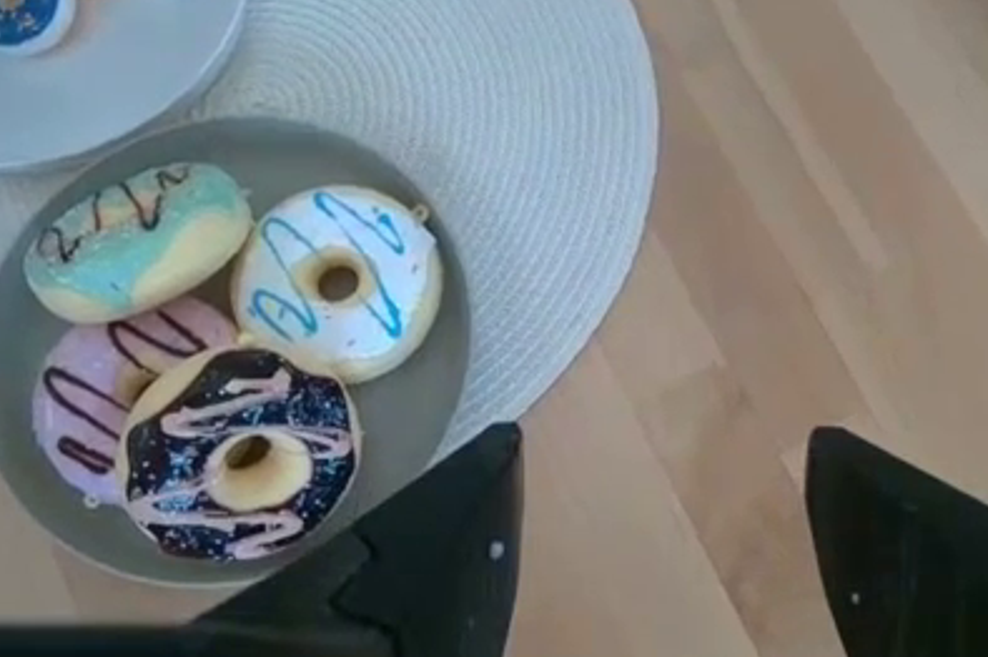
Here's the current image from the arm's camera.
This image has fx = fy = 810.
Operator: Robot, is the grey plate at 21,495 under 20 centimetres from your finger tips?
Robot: no
